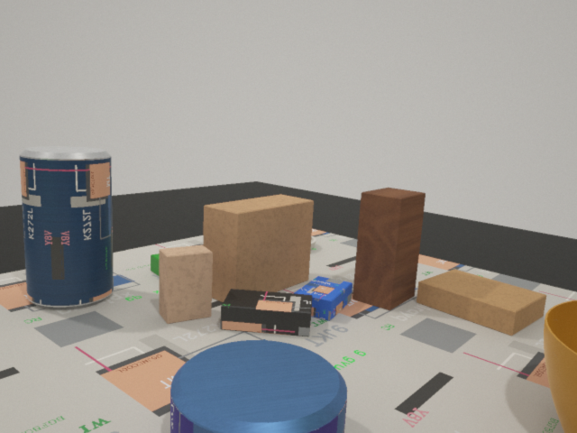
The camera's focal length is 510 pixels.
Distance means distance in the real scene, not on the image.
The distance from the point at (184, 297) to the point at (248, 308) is 51mm.
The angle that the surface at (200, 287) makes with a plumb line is 0 deg.
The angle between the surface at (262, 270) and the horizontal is 90 deg.
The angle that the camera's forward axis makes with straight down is 78 deg.
